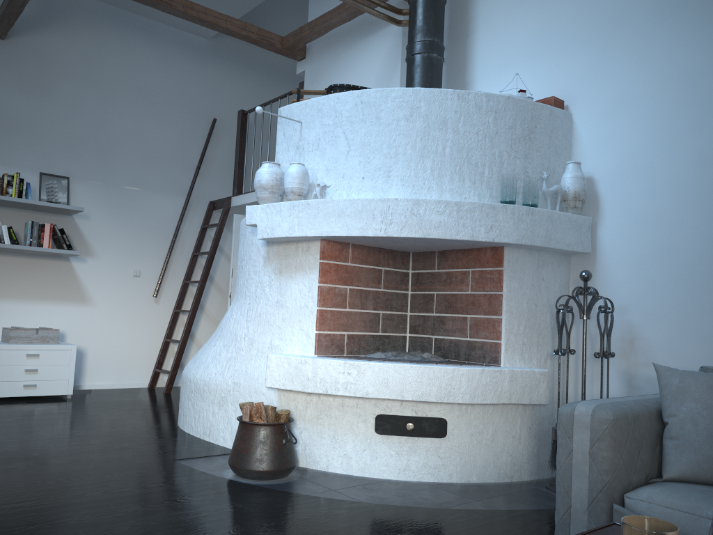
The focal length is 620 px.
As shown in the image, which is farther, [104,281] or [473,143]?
[104,281]

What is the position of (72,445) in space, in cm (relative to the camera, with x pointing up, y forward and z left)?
(-114, 394, 182)

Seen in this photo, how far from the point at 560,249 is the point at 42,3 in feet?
19.3

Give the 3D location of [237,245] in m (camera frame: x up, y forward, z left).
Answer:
(0.25, 7.09, 1.37)

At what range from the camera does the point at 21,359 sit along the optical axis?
565cm

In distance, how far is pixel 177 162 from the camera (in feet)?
24.0

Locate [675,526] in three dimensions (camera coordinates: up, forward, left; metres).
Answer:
(-0.45, 1.07, -0.55)

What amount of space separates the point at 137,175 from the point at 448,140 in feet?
14.8

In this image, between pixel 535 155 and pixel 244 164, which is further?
pixel 244 164

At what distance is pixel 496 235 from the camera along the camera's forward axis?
3533 mm

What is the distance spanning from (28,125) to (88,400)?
287cm

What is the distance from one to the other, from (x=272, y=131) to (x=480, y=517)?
20.7ft

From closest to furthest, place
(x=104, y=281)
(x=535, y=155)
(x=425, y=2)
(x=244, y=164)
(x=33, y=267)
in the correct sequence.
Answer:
(x=535, y=155) < (x=425, y=2) < (x=33, y=267) < (x=104, y=281) < (x=244, y=164)

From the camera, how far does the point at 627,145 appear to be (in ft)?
12.3

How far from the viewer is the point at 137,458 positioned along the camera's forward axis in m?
3.69

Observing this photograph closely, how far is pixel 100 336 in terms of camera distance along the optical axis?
6.70 metres

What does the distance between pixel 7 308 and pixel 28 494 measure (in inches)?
151

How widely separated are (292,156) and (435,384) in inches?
68.8

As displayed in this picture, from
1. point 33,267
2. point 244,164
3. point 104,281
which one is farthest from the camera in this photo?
point 244,164

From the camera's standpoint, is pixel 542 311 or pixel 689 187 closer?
pixel 689 187

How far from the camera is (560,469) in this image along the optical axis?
97.3 inches

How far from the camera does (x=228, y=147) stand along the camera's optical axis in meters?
7.77

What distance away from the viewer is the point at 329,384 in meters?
3.54
